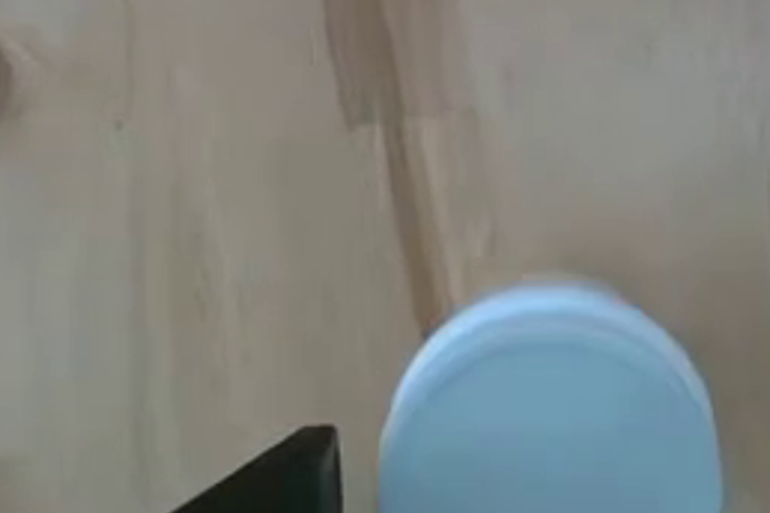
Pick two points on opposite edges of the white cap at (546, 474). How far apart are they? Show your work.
Real size ≈ 3.4 cm
Edge pixels: (380, 474), (720, 474)
Size in pixels = 720 − 380 = 340 px
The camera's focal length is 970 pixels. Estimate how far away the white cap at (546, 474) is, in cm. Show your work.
Distance = focal length × real size ÷ size in pixels = 970 × 3.4 ÷ 340 = 9.7 cm
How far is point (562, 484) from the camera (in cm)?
9.6
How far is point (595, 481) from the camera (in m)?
0.10
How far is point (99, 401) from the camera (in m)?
0.17
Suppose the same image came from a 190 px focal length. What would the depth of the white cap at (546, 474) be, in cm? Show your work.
Distance = focal length × real size ÷ size in pixels = 190 × 3.4 ÷ 340 = 1.9 cm
